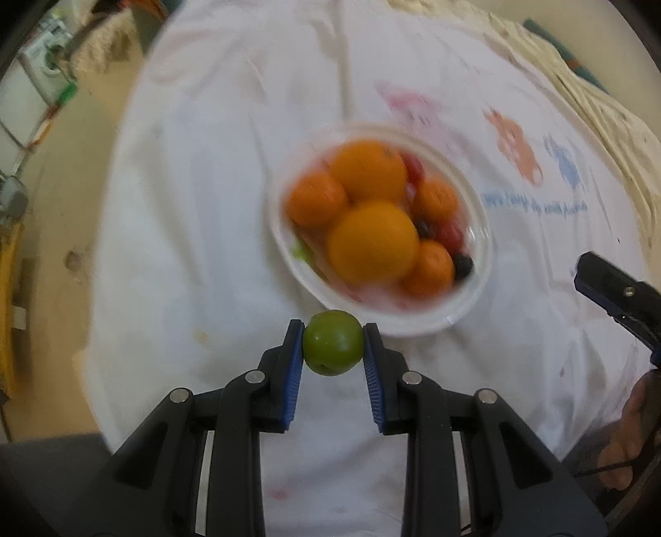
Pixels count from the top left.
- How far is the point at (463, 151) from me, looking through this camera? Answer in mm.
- Around 254 millimeters
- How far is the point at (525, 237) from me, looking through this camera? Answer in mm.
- Around 225 millimeters
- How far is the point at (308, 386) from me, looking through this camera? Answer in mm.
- Around 162 millimeters
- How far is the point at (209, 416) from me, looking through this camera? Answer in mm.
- Around 62 millimeters
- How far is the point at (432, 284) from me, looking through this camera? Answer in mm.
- Around 177 millimeters
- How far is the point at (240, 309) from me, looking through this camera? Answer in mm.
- Around 162 millimeters
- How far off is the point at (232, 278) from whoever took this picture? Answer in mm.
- Around 166 millimeters
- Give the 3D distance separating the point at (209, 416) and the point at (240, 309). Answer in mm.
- Around 104 millimeters
